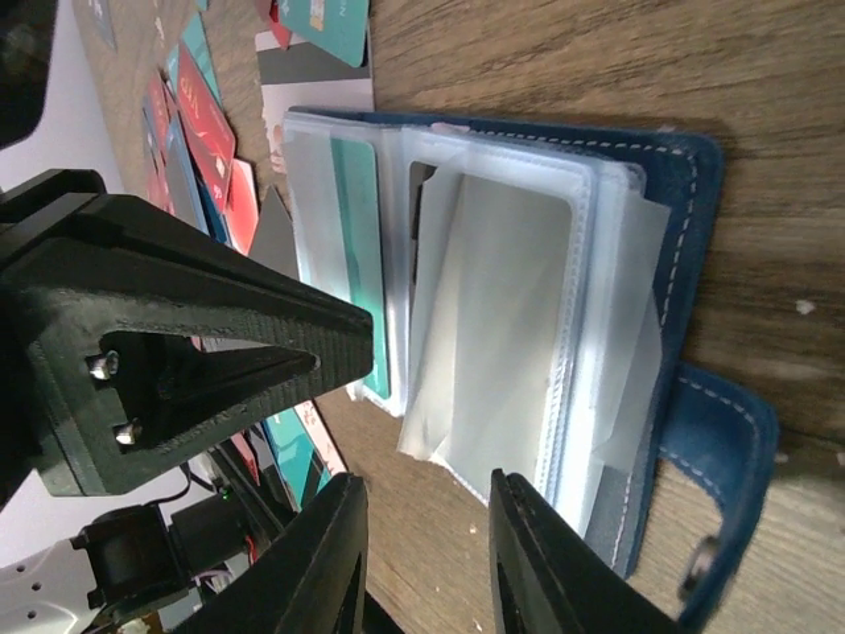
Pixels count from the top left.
Question: Turning the photo upside down by flipping it top to bottom, on which side would the red chip card located at (209, 135) appear, left or right?
Answer: left

Question: Would it be accurate to say the red chip card located at (209, 135) is farther from the camera than the blue VIP card located at (333, 25)?
Answer: yes

Question: If the image is split into two equal columns numbered 0 and 1 from the right, which holds the red chip card located at (209, 135), column 1 or column 0?
Answer: column 1

